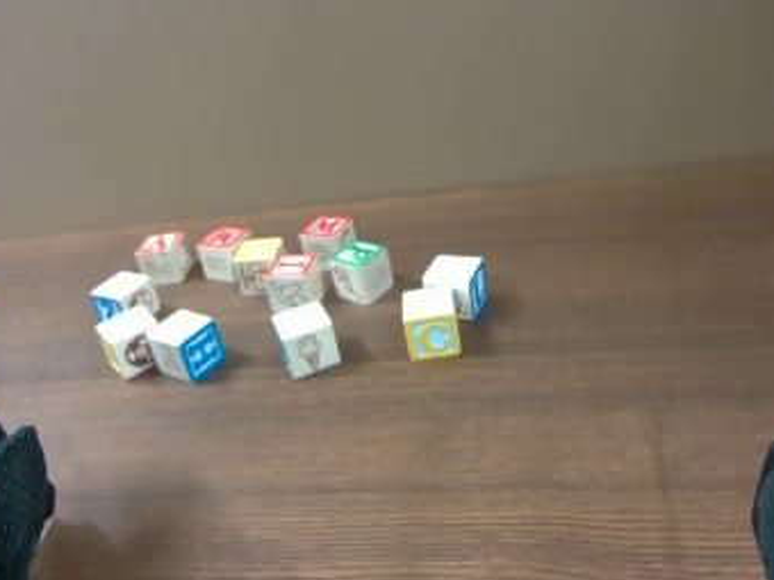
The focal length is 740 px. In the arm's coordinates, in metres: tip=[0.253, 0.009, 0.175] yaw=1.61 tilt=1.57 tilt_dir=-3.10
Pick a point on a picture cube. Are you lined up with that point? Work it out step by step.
Picture cube: at (303, 324)
Where the gripper would land if lowered straight down: below the image
Gap right in the image ≈ -0.083 m
Gap up in the image ≈ 0.291 m
Image right, in the arm's axes = (cos(yaw), sin(yaw)) = (cos(1.61), sin(1.61)) = (-0.039, 0.999)
Image up, in the arm's axes = (-sin(yaw), cos(yaw)) = (-0.999, -0.039)
Move = gap right * image right + gap up * image up = -0.083 * (-0.039, 0.999) + 0.291 * (-0.999, -0.039) = (-0.287, -0.094) m
New position = tip + move = (0.253, 0.009) + (-0.287, -0.094) = (-0.034, -0.085) m
Length of the move = sqrt((-0.287)^2 + (-0.094)^2) = 0.302 m
Lined up (within 0.02 m)? 0.302 >= 0.02, so no
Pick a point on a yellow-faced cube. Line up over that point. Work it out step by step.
Yellow-faced cube: at (431, 319)
Where the gripper would land if lowered straight down: below the image
Gap right in the image ≈ -0.008 m
Gap up in the image ≈ 0.282 m
Image right, in the arm's axes = (cos(yaw), sin(yaw)) = (cos(1.61), sin(1.61)) = (-0.039, 0.999)
Image up, in the arm's axes = (-sin(yaw), cos(yaw)) = (-0.999, -0.039)
Move = gap right * image right + gap up * image up = -0.008 * (-0.039, 0.999) + 0.282 * (-0.999, -0.039) = (-0.281, -0.019) m
New position = tip + move = (0.253, 0.009) + (-0.281, -0.019) = (-0.028, -0.010) m
Length of the move = sqrt((-0.281)^2 + (-0.019)^2) = 0.282 m
Already lined up (within 0.02 m)? 0.282 >= 0.02, so no
